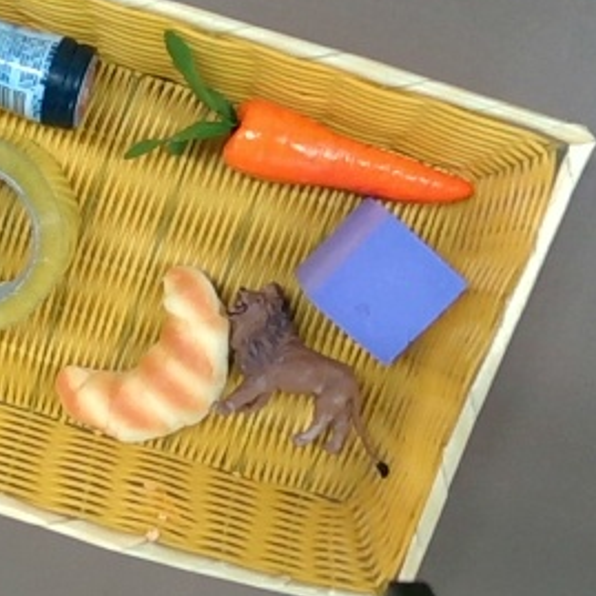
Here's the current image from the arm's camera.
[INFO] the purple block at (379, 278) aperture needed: 74mm
